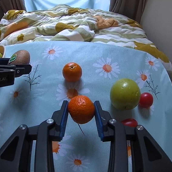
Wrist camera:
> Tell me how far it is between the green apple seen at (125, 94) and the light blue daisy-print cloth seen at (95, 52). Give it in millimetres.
About 140 millimetres.
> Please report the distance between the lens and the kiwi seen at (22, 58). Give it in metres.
Estimated at 0.141 metres.
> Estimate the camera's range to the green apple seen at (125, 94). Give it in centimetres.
12.2 centimetres, roughly.
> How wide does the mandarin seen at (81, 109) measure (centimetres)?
I'd estimate 3.0 centimetres.
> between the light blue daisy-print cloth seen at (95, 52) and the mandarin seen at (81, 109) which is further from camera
The light blue daisy-print cloth is farther.
